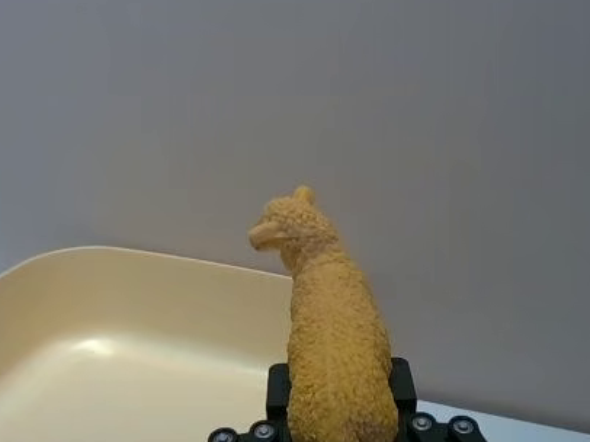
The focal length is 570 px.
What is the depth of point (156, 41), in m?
0.364
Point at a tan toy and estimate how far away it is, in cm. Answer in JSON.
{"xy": [342, 404], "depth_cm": 14.9}
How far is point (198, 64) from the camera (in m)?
0.365
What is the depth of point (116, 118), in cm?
39.4
